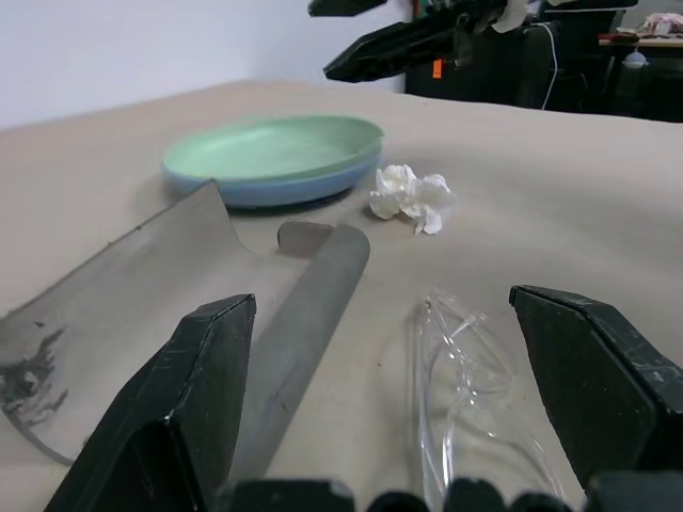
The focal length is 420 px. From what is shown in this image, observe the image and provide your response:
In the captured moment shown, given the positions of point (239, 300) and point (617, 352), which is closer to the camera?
point (617, 352)

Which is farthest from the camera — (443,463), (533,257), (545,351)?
(533,257)

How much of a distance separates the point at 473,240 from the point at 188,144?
11.73 inches

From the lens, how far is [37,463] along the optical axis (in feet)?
0.502

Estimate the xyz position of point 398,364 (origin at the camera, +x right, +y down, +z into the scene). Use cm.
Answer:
(2.6, 4.9, 19.5)

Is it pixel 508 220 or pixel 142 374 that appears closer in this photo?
pixel 142 374

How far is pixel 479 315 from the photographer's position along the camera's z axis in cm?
22.1

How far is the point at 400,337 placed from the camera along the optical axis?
0.210 metres

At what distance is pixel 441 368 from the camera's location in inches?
7.56

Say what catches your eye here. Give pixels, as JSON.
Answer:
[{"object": "light blue plate", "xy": [268, 193]}]

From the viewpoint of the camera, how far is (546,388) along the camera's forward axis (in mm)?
88

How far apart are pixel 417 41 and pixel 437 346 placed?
0.181 meters

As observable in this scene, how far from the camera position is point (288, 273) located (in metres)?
0.255

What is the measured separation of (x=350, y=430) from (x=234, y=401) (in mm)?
97

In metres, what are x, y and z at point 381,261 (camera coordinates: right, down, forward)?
(0.025, 0.003, 0.267)

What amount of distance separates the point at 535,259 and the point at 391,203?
108 millimetres

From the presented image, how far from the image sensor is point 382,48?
0.829 feet

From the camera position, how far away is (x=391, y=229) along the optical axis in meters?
0.301
